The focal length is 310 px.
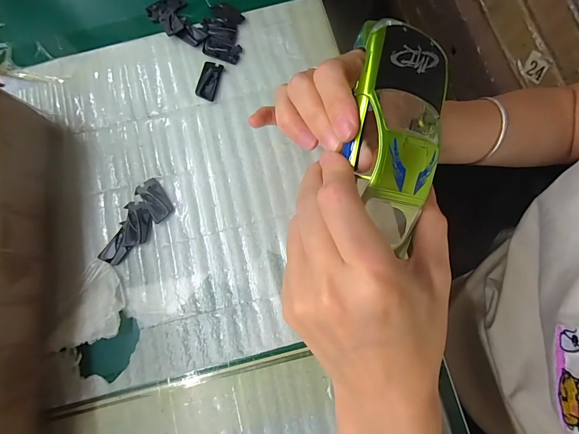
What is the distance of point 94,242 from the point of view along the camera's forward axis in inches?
9.15

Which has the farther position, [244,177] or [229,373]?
[244,177]

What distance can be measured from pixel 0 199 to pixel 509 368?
0.418 metres

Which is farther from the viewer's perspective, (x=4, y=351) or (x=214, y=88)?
(x=214, y=88)

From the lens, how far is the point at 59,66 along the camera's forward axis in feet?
0.878

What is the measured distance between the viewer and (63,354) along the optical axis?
21.4 centimetres

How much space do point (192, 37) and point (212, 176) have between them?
12.8 centimetres

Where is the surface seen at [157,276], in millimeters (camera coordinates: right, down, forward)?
(-96, 44, 225)

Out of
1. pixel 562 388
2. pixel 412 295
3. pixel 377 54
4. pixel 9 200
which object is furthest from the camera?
pixel 9 200

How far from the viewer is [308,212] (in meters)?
0.138

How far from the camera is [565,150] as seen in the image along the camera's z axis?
0.278 m

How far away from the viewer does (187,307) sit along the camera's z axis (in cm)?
21.8

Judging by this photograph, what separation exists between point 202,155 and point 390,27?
156mm

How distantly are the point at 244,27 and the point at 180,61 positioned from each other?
0.063m

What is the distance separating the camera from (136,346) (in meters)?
0.216

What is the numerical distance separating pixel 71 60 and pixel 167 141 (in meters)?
0.120

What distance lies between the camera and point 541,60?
15.66 inches

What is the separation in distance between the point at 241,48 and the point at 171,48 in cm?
6.1

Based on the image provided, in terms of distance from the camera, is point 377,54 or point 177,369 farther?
point 177,369

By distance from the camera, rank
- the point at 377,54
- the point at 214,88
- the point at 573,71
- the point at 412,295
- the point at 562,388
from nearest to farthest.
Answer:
1. the point at 412,295
2. the point at 377,54
3. the point at 562,388
4. the point at 214,88
5. the point at 573,71

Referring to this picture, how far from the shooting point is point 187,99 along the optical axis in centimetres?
25.6

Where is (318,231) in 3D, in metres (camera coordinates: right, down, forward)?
(0.012, 0.006, 0.131)

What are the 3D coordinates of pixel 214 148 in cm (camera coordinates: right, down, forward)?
(-5.9, -5.4, 24.3)
